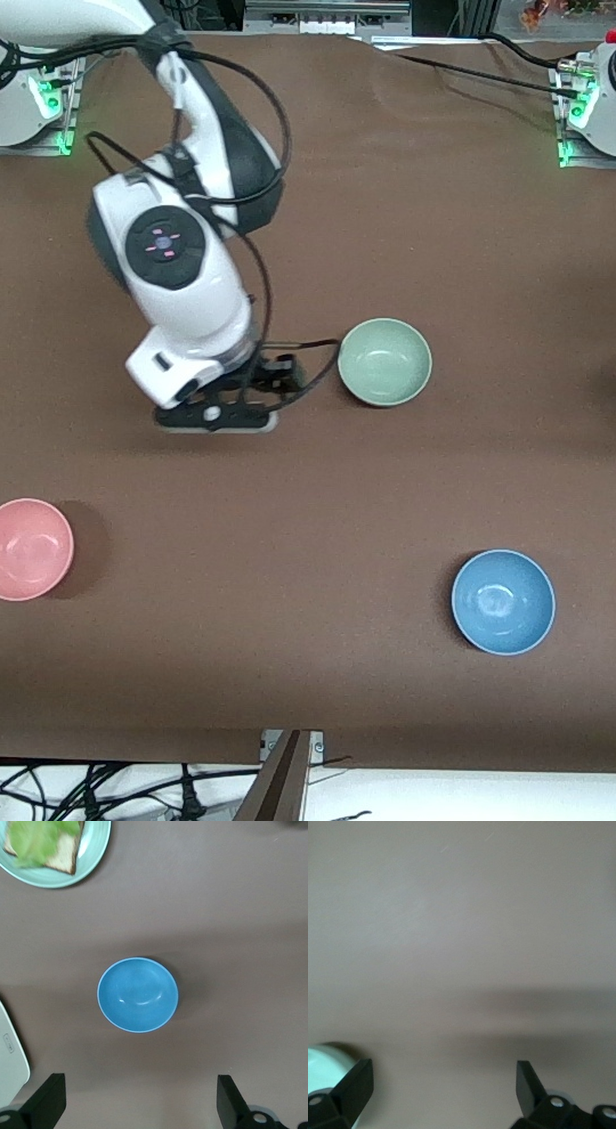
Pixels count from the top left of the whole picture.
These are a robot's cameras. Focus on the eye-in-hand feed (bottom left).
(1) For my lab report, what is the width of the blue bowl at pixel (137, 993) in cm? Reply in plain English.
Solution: roughly 13.5 cm
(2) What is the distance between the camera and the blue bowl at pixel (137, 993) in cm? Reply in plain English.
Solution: Roughly 47.3 cm from the viewpoint.
